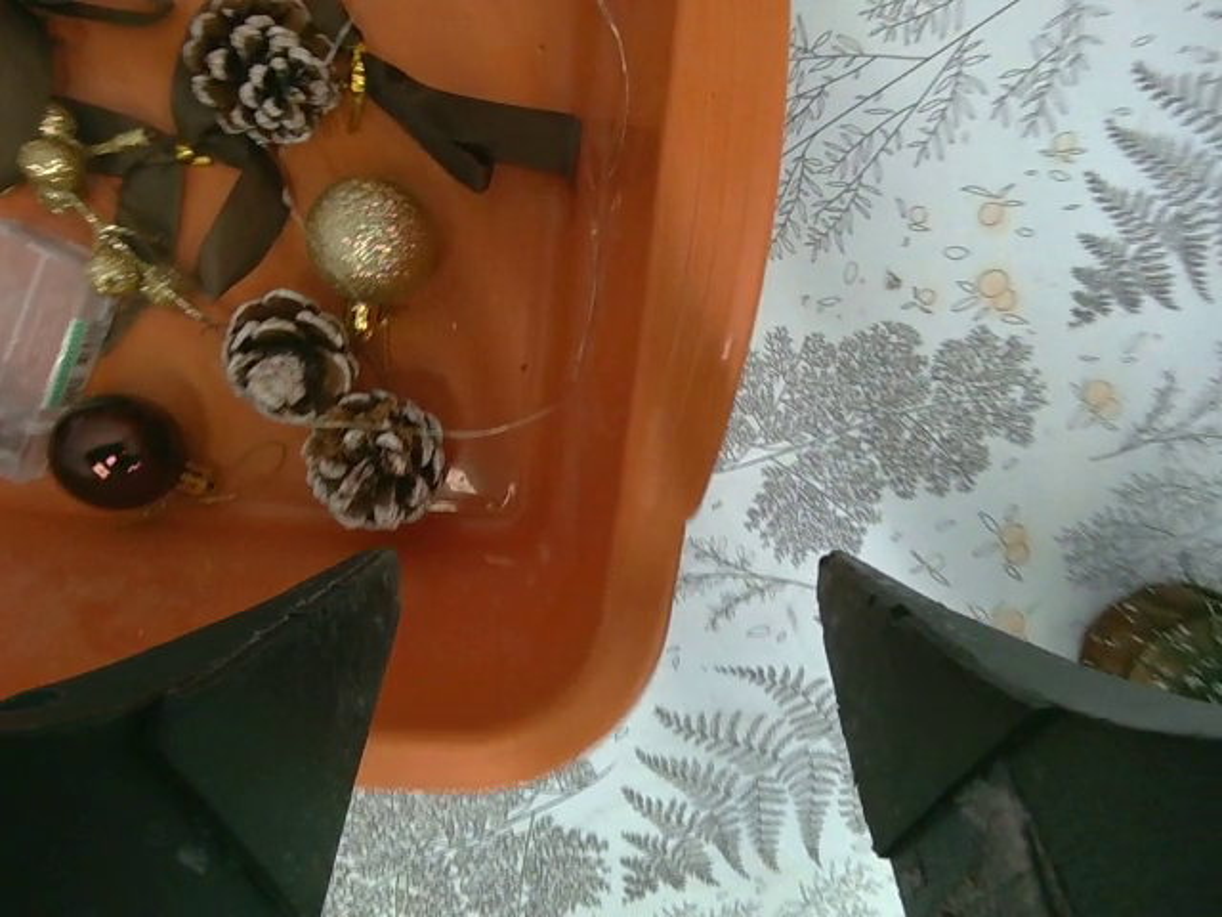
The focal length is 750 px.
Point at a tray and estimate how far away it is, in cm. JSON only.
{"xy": [562, 545], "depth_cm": 22.1}
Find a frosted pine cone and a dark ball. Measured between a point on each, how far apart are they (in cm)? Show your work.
Frosted pine cone: pixel (252, 52), depth ≈ 20.1 cm
Dark ball: pixel (117, 457), depth ≈ 22.5 cm
Difference in the image plane ≈ 12.2 cm
Depth difference = 22.5 - 20.1 = 2.4 cm
Distance = √(difference in the image plane² + depth difference²) = √(12.2² + 2.4²) = 12.4 cm
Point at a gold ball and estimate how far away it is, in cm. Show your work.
Position in the image: (371, 237)
Edges: (329, 281), (413, 198)
Apparent size = √((413 - 329)² + (281 - 198)²) = 118 px
Real size ≈ 3.5 cm
Depth = focal length × real size / apparent size = 750 × 3.5 / 118 = 22.2 cm
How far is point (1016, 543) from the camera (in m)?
0.286
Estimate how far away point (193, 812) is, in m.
0.076
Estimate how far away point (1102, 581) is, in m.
0.291
